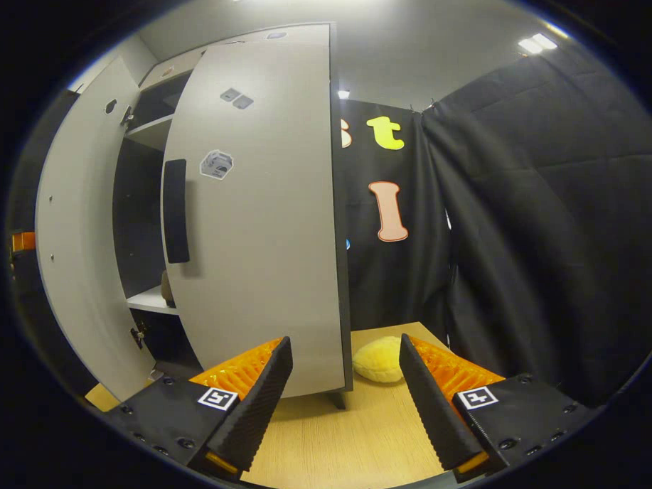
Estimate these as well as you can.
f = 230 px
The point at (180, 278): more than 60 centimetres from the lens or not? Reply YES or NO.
NO.

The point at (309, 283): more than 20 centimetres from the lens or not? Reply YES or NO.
YES.

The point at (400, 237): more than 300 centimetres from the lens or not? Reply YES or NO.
NO.

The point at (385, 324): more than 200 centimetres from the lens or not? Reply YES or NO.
NO.

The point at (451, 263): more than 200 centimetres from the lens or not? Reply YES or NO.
NO.

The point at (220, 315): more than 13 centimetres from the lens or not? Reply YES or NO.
YES.

